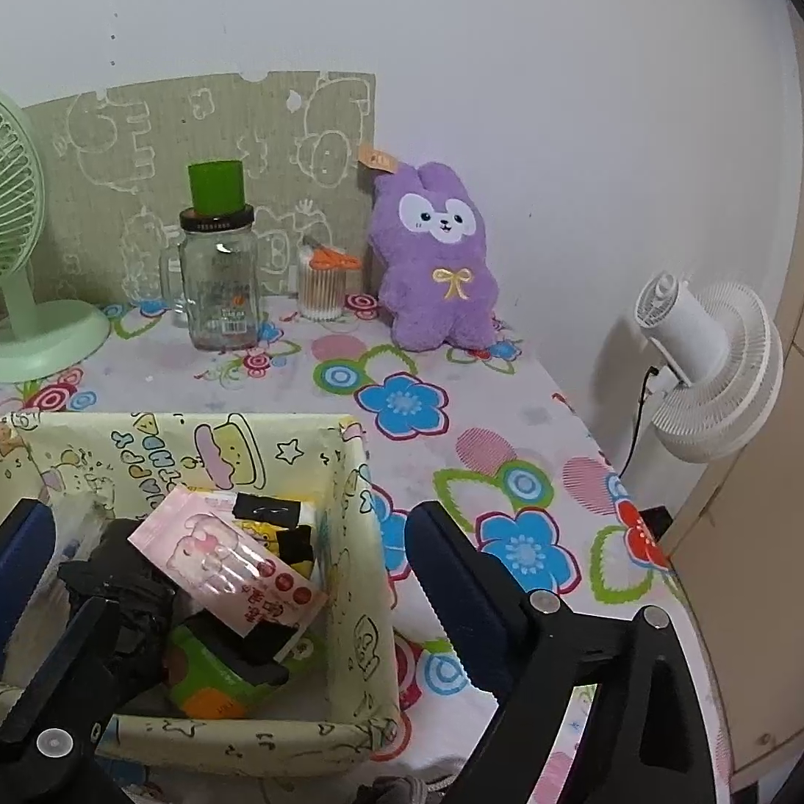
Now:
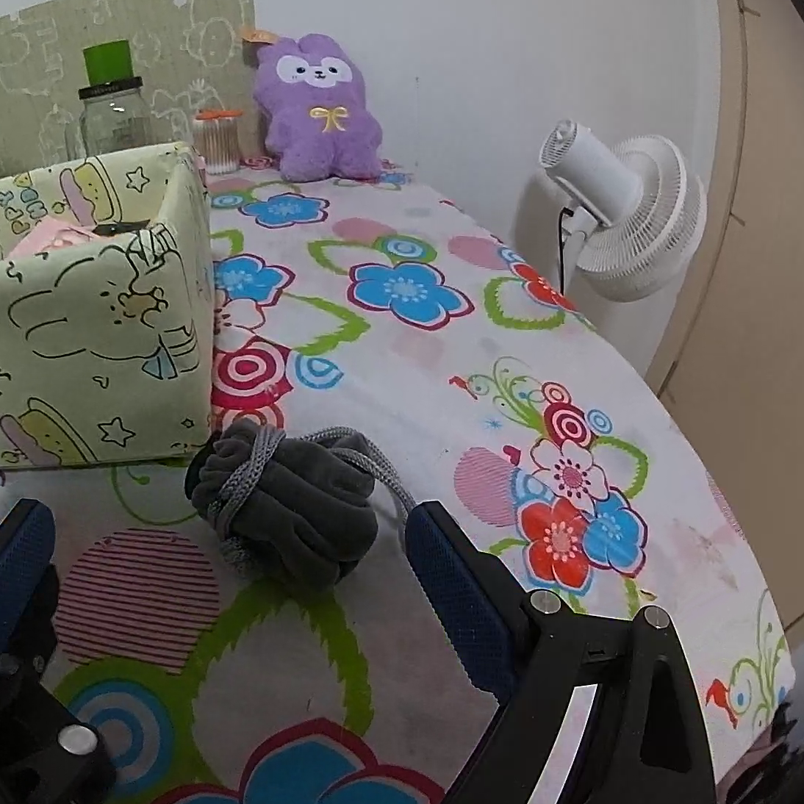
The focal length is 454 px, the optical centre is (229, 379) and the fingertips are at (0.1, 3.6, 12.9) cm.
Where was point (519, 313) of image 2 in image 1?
[617, 580]
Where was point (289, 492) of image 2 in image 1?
out of view
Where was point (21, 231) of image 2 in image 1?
[142, 481]
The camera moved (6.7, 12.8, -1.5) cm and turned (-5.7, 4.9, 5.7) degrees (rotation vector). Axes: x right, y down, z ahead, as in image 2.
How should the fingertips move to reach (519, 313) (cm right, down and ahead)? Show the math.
Match in image 1: (617, 580)
Lens distortion: too large to triangulate
Estimated depth ≈ 24.1 cm
Right of the camera ≈ 18.3 cm
Down from the camera ≈ -4.2 cm
From the fingertips = (right, down, depth) - fingertips = (18.3, -4.2, 24.1) - (0.1, 3.6, 12.9) = (18.2, -7.8, 11.2) cm
Would the fingertips close on that exact spot? no
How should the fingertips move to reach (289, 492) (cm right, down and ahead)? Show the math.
Match in image 1: out of view, so can't triangulate
Estimated depth ≈ 12.9 cm
Right of the camera = (x - centre x) * depth / focal length = (289 - 229) * 12.9 / 454 = 1.7 cm
Down from the camera = (y - centre y) * depth / focal length = (492 - 379) * 12.9 / 454 = 3.2 cm
From the fingertips = (right, down, depth) - fingertips = (1.7, 3.2, 12.9) - (0.1, 3.6, 12.9) = (1.6, -0.4, 0.0) cm
Would the fingertips close on that exact spot? yes
